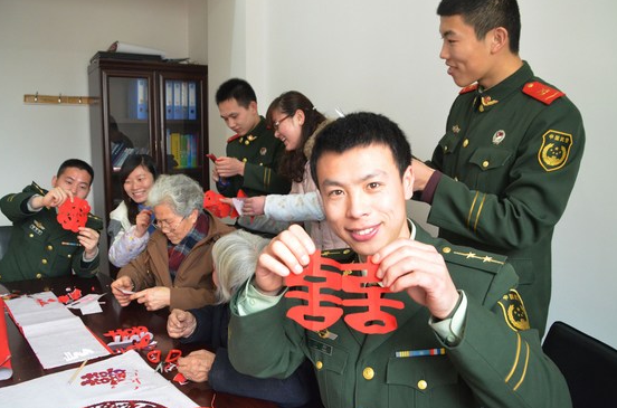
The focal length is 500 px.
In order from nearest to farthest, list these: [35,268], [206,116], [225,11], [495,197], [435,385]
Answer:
1. [435,385]
2. [495,197]
3. [35,268]
4. [225,11]
5. [206,116]

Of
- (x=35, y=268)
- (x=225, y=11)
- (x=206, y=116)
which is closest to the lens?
(x=35, y=268)

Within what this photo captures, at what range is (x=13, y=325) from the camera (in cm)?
189

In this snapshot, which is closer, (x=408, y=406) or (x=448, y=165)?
(x=408, y=406)

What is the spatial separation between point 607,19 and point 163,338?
2.00 meters

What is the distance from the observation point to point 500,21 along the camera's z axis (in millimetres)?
1581

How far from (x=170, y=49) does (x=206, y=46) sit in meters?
0.57

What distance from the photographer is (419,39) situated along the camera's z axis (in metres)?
2.61

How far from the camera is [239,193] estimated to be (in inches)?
108

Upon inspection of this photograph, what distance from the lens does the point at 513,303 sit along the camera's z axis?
1.16m

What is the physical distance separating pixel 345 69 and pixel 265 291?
2.28 m

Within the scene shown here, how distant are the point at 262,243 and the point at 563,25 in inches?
58.0

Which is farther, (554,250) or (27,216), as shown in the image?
(27,216)

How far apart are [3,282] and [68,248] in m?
0.38

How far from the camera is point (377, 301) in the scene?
100 centimetres

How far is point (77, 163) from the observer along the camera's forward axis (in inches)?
117

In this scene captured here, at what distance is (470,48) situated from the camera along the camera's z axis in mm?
1607

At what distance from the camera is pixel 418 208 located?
8.71 ft

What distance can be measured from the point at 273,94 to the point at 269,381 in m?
2.88

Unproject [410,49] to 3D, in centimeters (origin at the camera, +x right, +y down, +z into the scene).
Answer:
(55, -83, 266)

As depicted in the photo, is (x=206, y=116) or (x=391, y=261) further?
(x=206, y=116)

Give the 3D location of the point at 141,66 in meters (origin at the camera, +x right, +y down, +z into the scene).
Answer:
(-1.58, -1.30, 4.69)

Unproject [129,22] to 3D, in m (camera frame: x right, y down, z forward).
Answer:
(-1.87, -1.89, 5.17)
